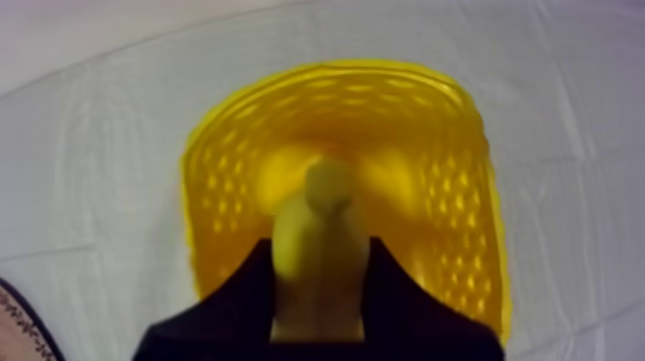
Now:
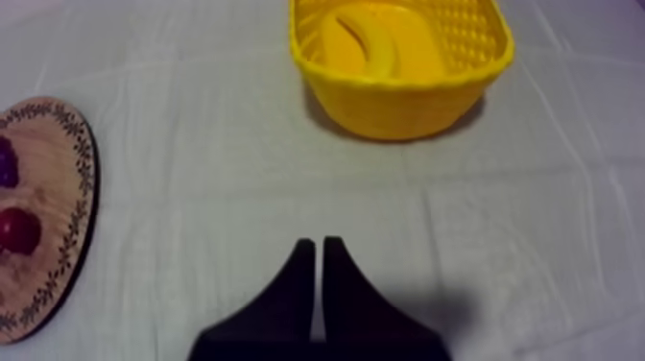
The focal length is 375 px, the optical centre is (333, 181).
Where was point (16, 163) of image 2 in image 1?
out of view
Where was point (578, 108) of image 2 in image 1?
[587, 255]
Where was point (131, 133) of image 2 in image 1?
[86, 337]
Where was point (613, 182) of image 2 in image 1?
[601, 340]
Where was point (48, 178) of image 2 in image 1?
out of view
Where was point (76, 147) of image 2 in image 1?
[40, 350]
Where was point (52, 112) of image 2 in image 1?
[0, 301]
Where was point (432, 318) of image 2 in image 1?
out of view
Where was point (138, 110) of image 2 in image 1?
[81, 309]
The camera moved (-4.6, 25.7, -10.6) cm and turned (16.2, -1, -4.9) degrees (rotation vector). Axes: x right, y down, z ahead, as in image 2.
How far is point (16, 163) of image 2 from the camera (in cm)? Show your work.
Same point in image 1: out of view, so can't triangulate
Depth ≈ 33.2 cm
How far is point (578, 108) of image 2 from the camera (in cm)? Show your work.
Same point in image 1: (587, 255)
Lens distortion: too large to triangulate
Depth ≈ 36.3 cm
